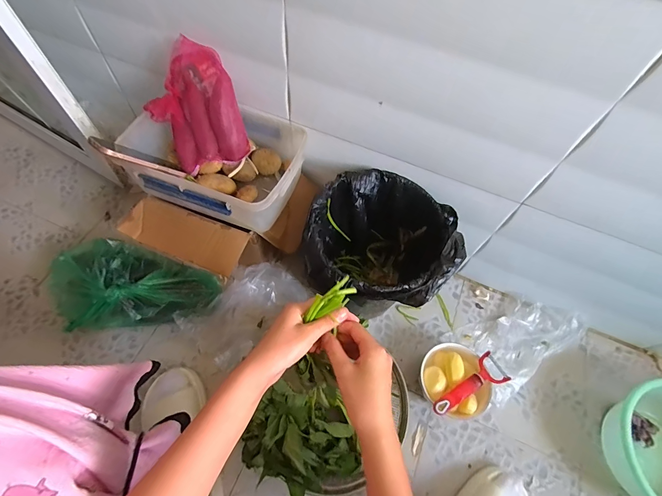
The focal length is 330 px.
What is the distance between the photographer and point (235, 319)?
73.0 cm

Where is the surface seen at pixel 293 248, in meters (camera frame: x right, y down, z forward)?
(-0.078, 0.002, 0.679)

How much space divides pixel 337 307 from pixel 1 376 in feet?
1.048

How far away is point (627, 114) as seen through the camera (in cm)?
70.4

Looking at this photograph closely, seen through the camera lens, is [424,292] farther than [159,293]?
No

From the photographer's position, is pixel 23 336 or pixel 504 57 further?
pixel 23 336

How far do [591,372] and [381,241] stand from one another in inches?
22.61

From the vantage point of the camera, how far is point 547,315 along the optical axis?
78.8 cm

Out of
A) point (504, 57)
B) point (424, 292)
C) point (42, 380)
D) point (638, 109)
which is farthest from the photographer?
point (638, 109)

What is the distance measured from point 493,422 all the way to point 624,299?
1.452ft

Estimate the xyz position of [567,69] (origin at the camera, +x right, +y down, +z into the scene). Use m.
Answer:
(0.426, -0.322, 0.589)

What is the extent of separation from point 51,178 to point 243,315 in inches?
26.65

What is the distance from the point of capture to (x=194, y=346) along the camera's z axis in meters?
0.697

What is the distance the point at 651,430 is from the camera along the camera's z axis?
67.1 centimetres

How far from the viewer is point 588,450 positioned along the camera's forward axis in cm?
67.7

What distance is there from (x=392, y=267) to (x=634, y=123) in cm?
59.9

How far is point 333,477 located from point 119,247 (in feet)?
2.004

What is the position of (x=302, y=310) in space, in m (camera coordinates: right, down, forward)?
(-0.034, 0.074, 0.386)

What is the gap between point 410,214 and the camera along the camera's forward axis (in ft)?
2.219

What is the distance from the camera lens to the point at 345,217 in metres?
0.675

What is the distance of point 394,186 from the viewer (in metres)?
0.639

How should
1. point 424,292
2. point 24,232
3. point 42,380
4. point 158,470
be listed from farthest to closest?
point 24,232 → point 424,292 → point 42,380 → point 158,470

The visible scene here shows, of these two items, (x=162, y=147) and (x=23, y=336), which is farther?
(x=23, y=336)
